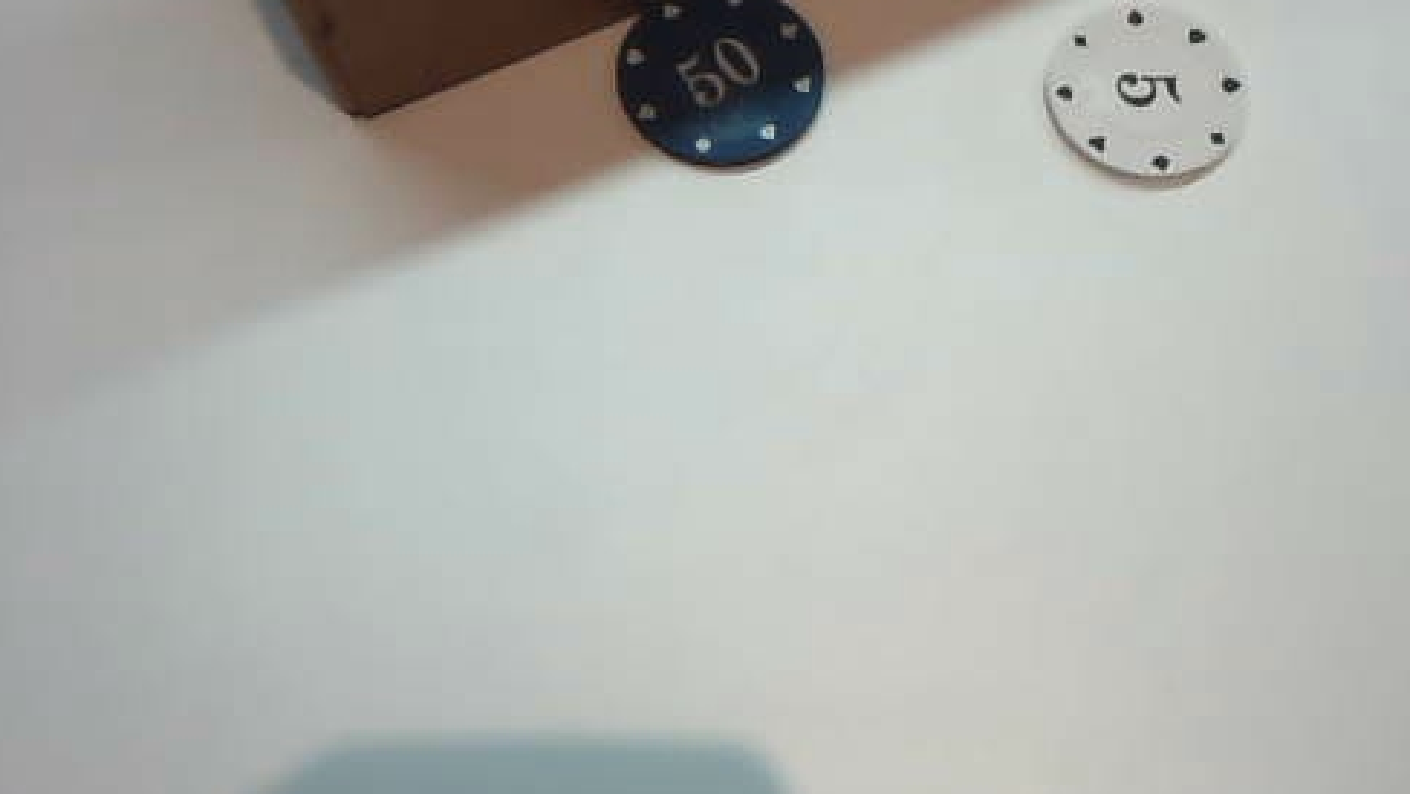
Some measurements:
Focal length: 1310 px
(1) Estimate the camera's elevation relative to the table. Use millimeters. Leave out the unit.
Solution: 209
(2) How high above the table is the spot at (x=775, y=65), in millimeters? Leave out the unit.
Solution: 0
